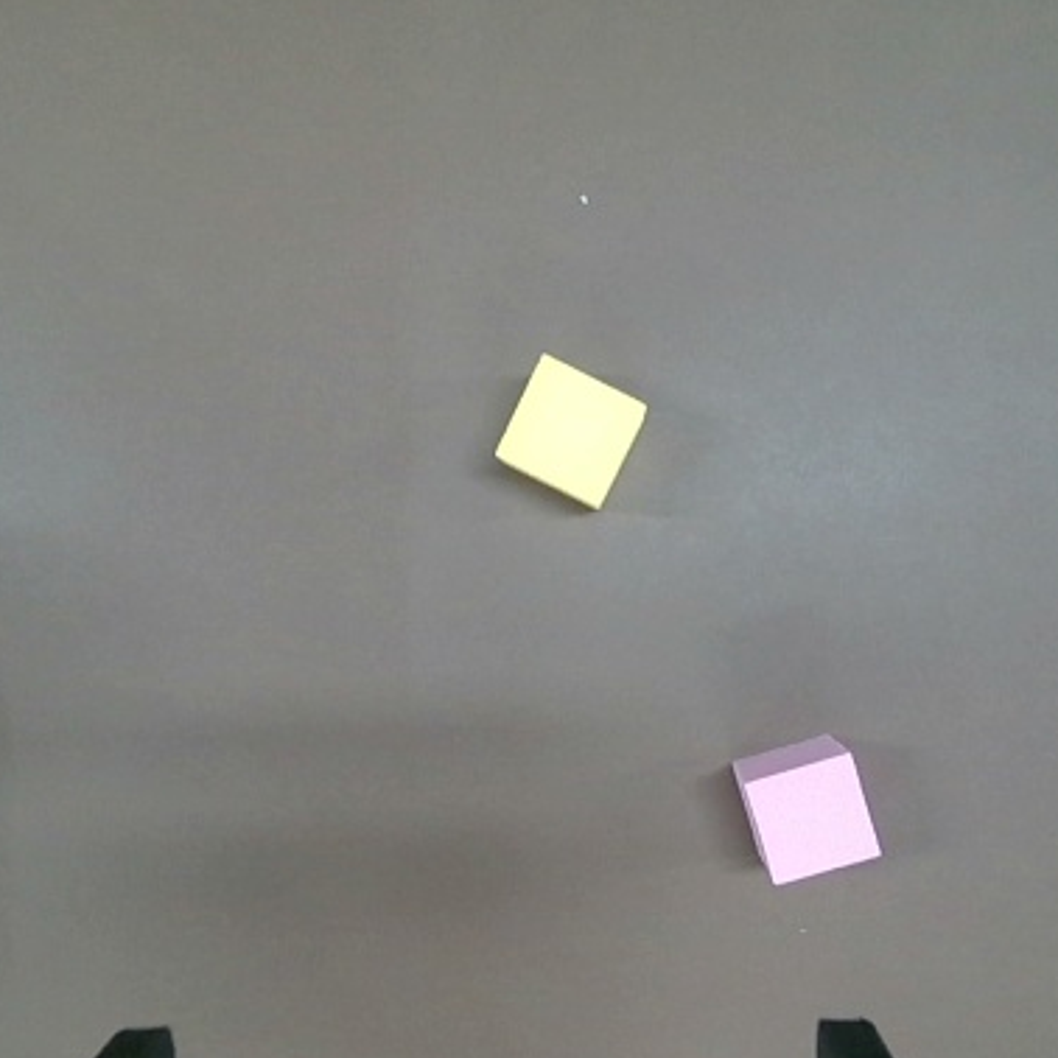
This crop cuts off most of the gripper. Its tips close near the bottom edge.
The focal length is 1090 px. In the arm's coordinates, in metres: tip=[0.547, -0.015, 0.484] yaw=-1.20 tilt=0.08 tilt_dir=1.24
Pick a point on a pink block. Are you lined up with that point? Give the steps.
Pink block: pixel (801, 790)
Where the gripper would land: (596, 697)
Error right in the picture ≈ 0.111 m
Error up in the picture ≈ -0.045 m
Picture right, in the arm's axes = (cos(yaw), sin(yaw)) = (cos(-1.20), sin(-1.20)) = (0.362, -0.932)
Picture up, in the arm's axes = (-sin(yaw), cos(yaw)) = (0.932, 0.362)
Move = error right · picture right + error up · picture up = 0.111 · (0.362, -0.932) + (-0.045) · (0.932, 0.362) = (-0.002, -0.120) m
Target = tip + move = (0.547, -0.015) + (-0.002, -0.120) = (0.545, -0.135) m
Length of the move = √((-0.002)² + (-0.120)²) = 0.120 m
Lined up (within 0.02 m)? 0.120 ≥ 0.02, so no
